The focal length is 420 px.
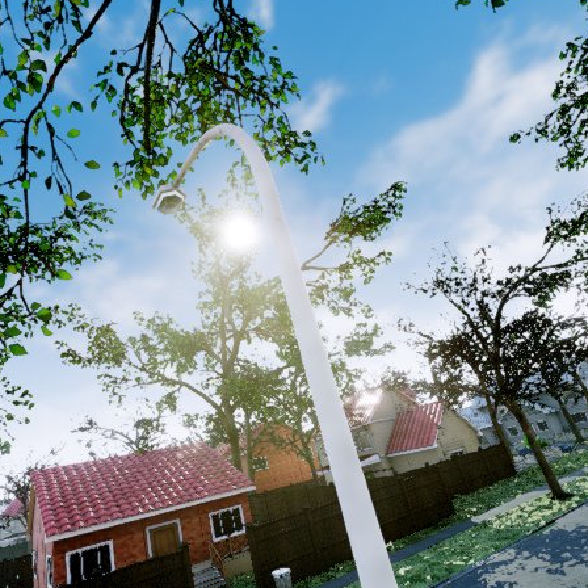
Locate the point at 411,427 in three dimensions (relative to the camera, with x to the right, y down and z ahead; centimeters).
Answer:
(1012, 1191, 3779)

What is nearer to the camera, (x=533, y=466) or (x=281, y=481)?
(x=533, y=466)

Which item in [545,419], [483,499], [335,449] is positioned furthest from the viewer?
[545,419]

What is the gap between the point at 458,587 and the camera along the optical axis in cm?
1297

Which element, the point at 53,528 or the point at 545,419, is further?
the point at 545,419

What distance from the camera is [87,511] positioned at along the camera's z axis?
59.4ft

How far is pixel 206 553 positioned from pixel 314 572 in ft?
21.8

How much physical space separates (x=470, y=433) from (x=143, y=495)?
95.3 ft

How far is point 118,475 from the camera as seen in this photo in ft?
71.2

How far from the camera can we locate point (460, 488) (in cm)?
2815

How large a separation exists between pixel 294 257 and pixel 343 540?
711 inches

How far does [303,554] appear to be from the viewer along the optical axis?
16.6 m

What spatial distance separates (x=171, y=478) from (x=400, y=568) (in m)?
12.7

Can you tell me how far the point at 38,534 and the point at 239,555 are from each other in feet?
37.4

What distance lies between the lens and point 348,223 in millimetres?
32152

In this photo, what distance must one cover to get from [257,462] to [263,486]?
2.63 meters

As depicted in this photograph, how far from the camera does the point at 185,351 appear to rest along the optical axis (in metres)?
37.3

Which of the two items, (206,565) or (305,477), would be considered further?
(305,477)

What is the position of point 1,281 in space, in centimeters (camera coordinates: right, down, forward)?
(-348, -14, 465)

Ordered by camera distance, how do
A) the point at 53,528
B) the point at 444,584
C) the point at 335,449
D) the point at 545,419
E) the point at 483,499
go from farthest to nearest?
the point at 545,419 > the point at 483,499 > the point at 53,528 > the point at 444,584 > the point at 335,449

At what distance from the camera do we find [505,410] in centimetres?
6629

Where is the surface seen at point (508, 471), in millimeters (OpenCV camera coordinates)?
(15452, 13152, 31916)

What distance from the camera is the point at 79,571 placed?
16766mm
